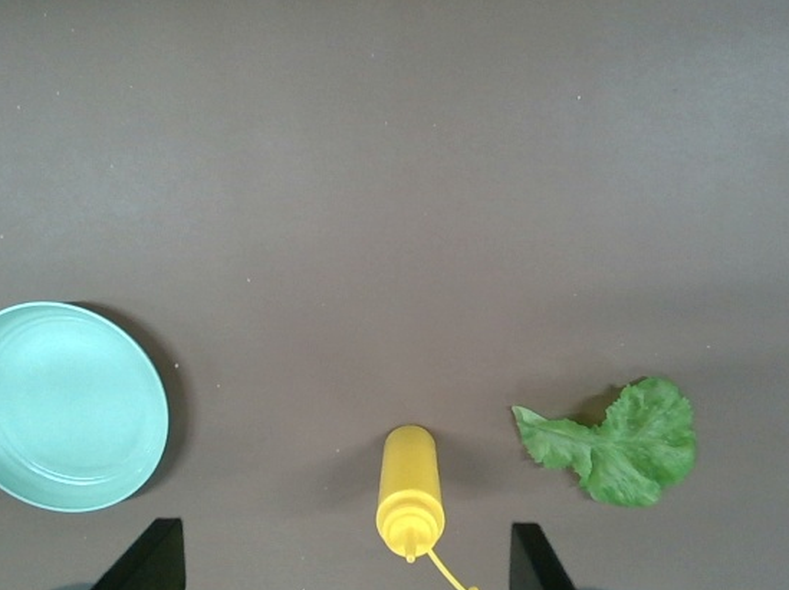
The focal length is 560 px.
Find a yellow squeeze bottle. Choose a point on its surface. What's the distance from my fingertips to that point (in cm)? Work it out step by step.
Where the fingertips would meet: at (351, 534), depth: about 16.4 cm
Yellow squeeze bottle: at (411, 488), depth: about 38.7 cm
Ahead = object depth - fingertip depth = 38.7 - 16.4 = 22.3 cm
Right of the fingertips: about 2.7 cm
Down from the fingertips: about 4.9 cm
Straight-line distance = sqrt(ahead^2 + right^2 + down^2) = sqrt(22.3^2 + 2.7^2 + 4.9^2) = 23.0 cm
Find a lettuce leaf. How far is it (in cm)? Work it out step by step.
Position in the image: (623, 442)
Edges: (542, 465), (695, 431)
Span in the image = sqrt((695 - 542)^2 + (465 - 431)^2) = 157 px
Physical span: about 14.1 cm
Depth = focal length * physical span / span in the image = 560 * 14.1 / 157 = 50.3 cm
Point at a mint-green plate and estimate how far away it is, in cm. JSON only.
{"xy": [58, 405], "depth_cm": 51.6}
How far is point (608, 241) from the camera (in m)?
0.475
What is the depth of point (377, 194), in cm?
47.2
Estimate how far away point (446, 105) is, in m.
0.456
